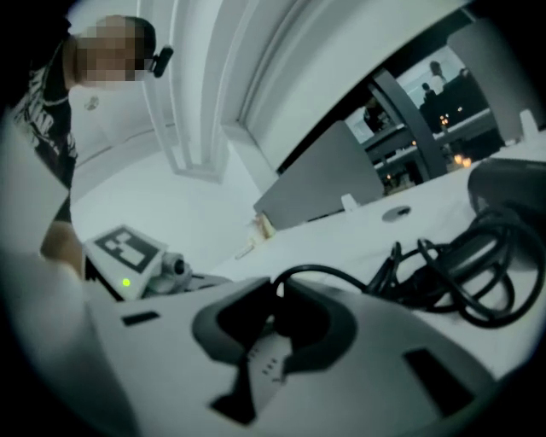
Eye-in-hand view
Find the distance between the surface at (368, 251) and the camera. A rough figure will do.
184 mm

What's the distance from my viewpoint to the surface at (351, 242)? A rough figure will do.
237 mm

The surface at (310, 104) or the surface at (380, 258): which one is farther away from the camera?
the surface at (310, 104)

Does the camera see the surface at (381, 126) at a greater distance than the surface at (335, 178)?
yes

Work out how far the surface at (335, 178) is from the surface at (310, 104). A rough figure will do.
503 mm

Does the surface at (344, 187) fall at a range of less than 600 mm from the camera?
yes

